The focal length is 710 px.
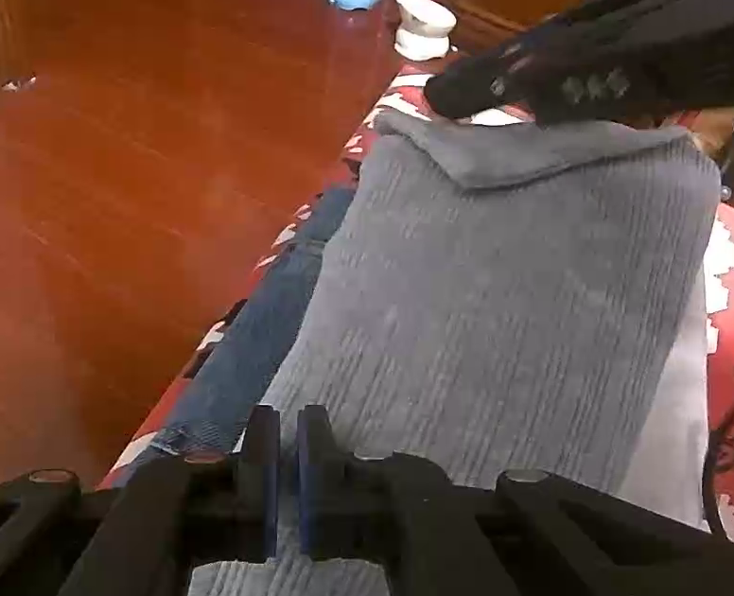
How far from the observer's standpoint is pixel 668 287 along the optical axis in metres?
0.22

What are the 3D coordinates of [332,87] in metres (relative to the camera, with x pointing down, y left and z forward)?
(-0.403, 0.062, 1.310)

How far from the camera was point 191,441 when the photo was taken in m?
0.24

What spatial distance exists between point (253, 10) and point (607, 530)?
153.1 centimetres

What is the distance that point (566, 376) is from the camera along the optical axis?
0.19 meters

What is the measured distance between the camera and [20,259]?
3.121 ft

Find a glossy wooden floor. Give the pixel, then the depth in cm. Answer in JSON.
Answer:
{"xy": [29, 266], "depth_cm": 94.5}

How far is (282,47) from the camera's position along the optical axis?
136.6cm

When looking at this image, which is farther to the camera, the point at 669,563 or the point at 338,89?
the point at 338,89

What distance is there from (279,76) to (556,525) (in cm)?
131.9

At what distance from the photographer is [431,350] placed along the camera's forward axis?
0.625ft

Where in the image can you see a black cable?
(709, 462)

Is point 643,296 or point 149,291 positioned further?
point 149,291

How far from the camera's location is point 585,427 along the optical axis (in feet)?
0.61

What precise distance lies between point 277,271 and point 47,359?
0.69 m

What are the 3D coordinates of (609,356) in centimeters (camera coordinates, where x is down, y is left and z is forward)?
(1.7, -7.2, 19.9)

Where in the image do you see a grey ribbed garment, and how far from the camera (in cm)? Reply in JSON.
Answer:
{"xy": [502, 285], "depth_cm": 20.5}

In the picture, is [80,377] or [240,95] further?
[240,95]

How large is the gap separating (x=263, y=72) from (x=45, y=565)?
1326 mm

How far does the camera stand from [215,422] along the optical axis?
0.814ft
